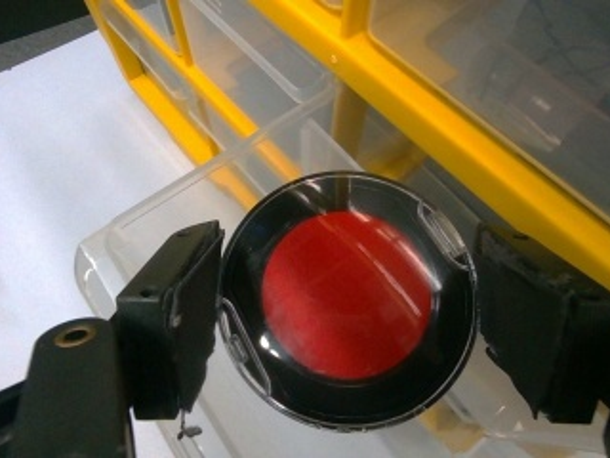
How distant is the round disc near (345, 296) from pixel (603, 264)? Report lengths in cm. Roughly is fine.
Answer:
6 centimetres
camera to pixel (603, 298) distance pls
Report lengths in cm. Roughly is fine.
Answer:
6 centimetres
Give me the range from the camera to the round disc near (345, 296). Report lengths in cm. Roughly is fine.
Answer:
8 centimetres
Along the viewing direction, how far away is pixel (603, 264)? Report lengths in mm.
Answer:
89 millimetres
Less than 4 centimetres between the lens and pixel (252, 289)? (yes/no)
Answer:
No
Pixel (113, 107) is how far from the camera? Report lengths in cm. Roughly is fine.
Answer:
38 centimetres
